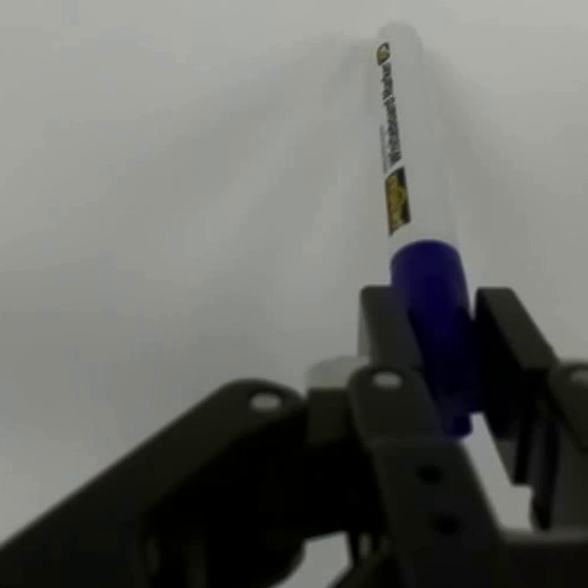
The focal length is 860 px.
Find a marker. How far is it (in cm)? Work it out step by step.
Pixel: (427, 274)
Edge pixels: (387, 235), (454, 225)
Size in pixels = sqrt((454 - 387)^2 + (235 - 225)^2) = 68 px
Physical size: about 1.4 cm
Distance from the camera = focal length * physical size / size in pixels = 860 * 1.4 / 68 = 17.7 cm
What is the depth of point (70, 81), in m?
0.254
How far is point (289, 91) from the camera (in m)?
0.257
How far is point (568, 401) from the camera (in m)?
0.122
